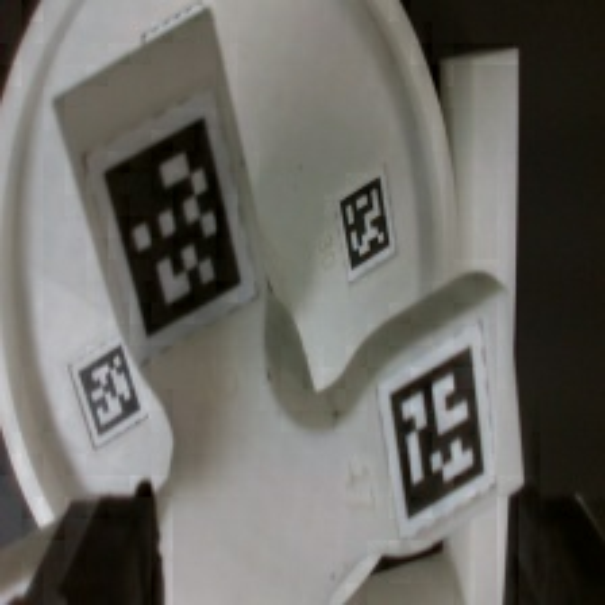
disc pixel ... x=411, y=141
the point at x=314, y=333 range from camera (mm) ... 209
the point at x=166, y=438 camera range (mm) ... 203
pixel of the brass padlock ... brass padlock not visible
